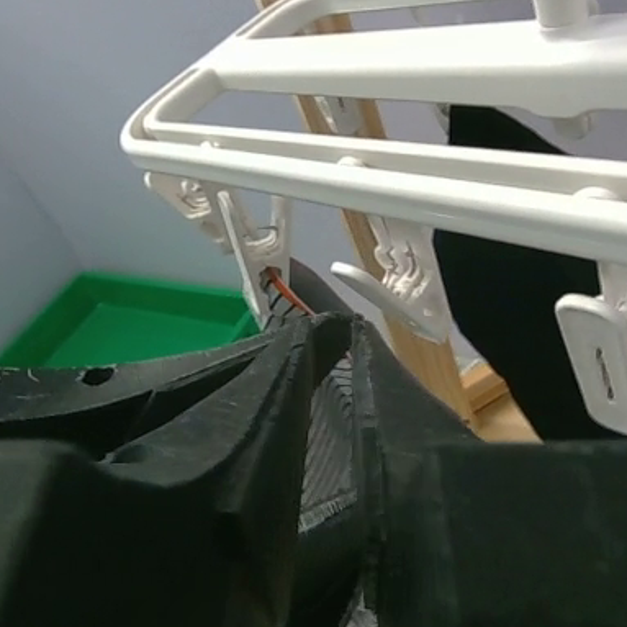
Input: If you cut the photo in half but wanted to keep the white clip @ (614, 328), which half would you throw away, right or left?
Output: left
Input: After mirroring the image top-to-bottom, is the white clip @ (614, 328) on the left or right side?
Output: right
